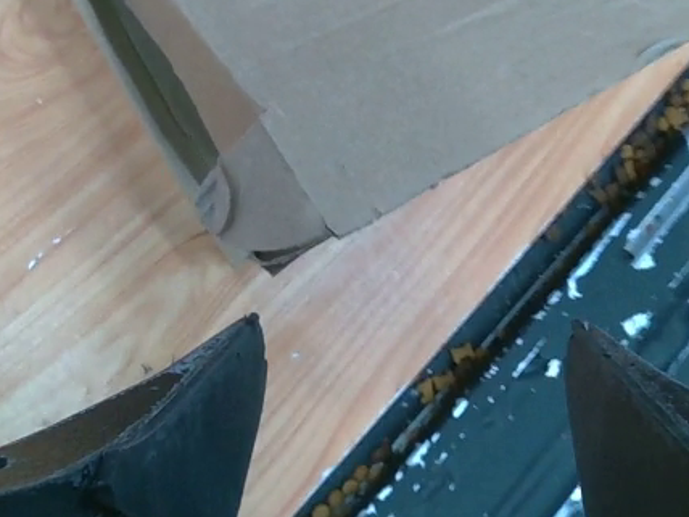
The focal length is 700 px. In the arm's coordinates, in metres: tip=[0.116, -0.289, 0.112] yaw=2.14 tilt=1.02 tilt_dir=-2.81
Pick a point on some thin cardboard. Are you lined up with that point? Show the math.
Thin cardboard: pixel (354, 13)
Spot straight below the gripper: (309, 324)
Offset right in the image ~ -0.012 m (measured in the arm's xy plane; from this camera angle, the point appears right of the landing spot)
Offset up in the image ~ 0.074 m
Image right, in the arm's axes = (cos(yaw), sin(yaw)) = (cos(2.14), sin(2.14)) = (-0.539, 0.842)
Image up, in the arm's axes = (-sin(yaw), cos(yaw)) = (-0.842, -0.539)
Move = offset right * image right + offset up * image up = -0.012 * (-0.539, 0.842) + 0.074 * (-0.842, -0.539) = (-0.056, -0.050) m
Goal = tip + move = (0.116, -0.289) + (-0.056, -0.050) = (0.060, -0.339) m
Distance to move = sqrt((-0.056)**2 + (-0.050)**2) = 0.075 m
Lined up (within 0.02 m)? 0.075 >= 0.02, so no
